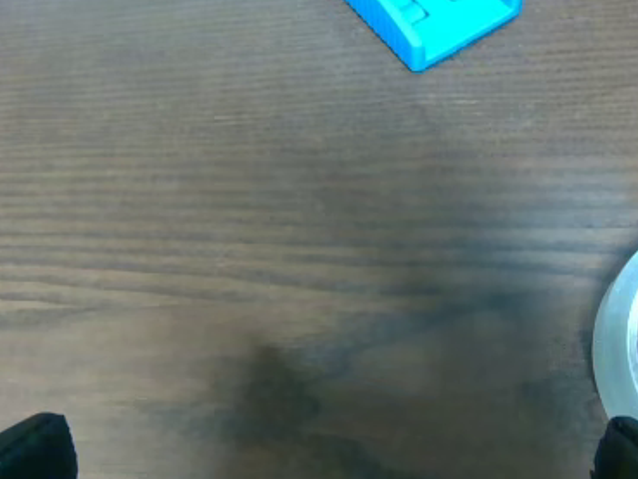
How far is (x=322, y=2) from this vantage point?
0.250 meters

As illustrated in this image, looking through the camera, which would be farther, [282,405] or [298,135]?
[298,135]

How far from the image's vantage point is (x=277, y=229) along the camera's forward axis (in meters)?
0.203

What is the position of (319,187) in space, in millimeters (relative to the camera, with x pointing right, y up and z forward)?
(0, 19, 208)

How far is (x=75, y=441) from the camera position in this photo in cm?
18.2

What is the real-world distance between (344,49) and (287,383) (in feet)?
0.457

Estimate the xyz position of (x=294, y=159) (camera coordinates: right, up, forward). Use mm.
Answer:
(-9, 30, 215)

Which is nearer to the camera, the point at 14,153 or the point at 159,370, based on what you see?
the point at 159,370

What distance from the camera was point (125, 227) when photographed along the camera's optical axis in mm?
216

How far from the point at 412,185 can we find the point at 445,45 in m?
0.059

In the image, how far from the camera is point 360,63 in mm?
231

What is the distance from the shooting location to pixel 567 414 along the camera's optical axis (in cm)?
15.9

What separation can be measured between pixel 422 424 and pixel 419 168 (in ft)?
0.294

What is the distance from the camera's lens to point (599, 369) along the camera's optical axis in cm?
15.7

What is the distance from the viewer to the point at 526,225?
0.614ft

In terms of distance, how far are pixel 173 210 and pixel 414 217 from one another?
0.090 metres

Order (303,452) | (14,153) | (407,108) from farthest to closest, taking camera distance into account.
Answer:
(14,153)
(407,108)
(303,452)

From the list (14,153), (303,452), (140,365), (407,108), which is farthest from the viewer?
(14,153)

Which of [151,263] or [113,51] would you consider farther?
[113,51]

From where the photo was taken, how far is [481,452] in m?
0.159

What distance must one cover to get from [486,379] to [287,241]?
8.1 cm

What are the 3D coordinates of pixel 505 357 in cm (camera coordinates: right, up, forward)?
(5.7, -3.6, 17.0)

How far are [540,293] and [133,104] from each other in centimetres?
18.0
